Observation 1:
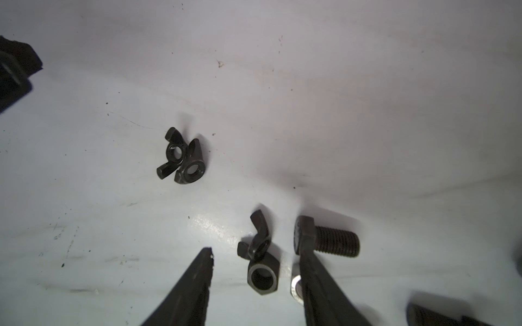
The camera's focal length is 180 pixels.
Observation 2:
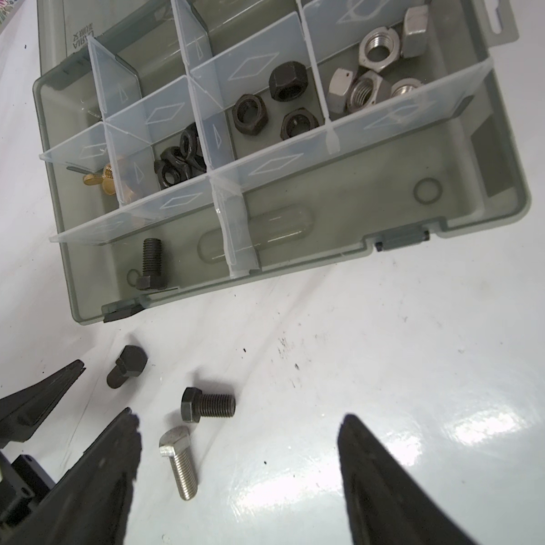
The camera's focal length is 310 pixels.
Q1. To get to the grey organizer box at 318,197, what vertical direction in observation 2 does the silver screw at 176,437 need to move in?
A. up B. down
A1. A

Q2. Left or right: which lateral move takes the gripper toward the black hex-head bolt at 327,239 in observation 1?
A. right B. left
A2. A

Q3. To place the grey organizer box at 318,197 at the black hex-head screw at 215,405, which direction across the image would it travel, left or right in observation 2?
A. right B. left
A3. B

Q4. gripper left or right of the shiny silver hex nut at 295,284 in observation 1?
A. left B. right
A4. A

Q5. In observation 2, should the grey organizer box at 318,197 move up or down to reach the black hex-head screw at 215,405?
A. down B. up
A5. A

